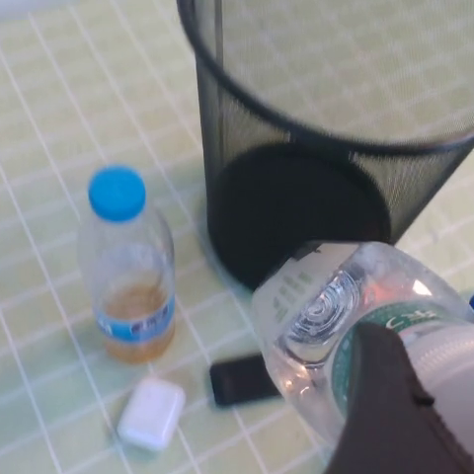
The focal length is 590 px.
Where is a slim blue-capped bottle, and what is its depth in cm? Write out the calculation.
Position in the image: (126, 267)
Opposite edges: (80, 266), (174, 261)
Apparent size = sqrt((174 - 80)**2 + (266 - 261)**2) = 94 px
Real size ~ 6.2 cm
Distance = focal length * real size / apparent size = 590 * 6.2 / 94 = 38.9 cm
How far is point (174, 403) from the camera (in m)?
0.491
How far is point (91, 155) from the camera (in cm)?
62.7
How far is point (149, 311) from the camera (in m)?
0.426
